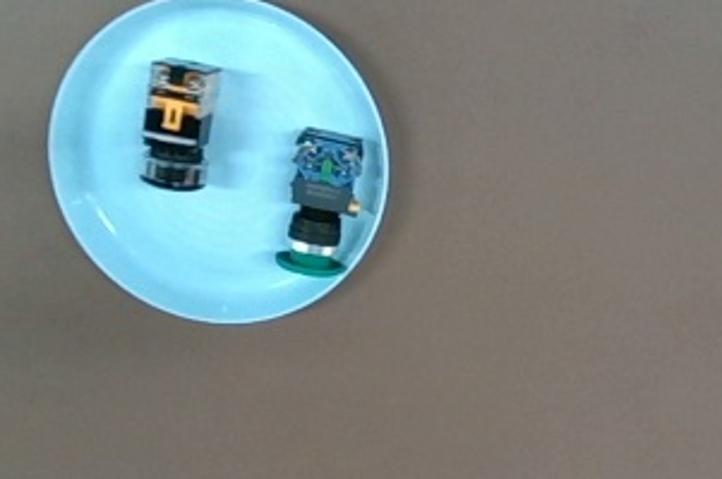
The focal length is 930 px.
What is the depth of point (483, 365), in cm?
57.4
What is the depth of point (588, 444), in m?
0.593
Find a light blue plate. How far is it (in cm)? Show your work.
Location: (195, 255)
Opposite edges: (49, 158), (387, 158)
Apparent size = 387 − 49 = 338 px
Real size ≈ 18.7 cm
Depth = focal length × real size / apparent size = 930 × 18.7 / 338 = 51.5 cm
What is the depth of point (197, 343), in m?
0.563
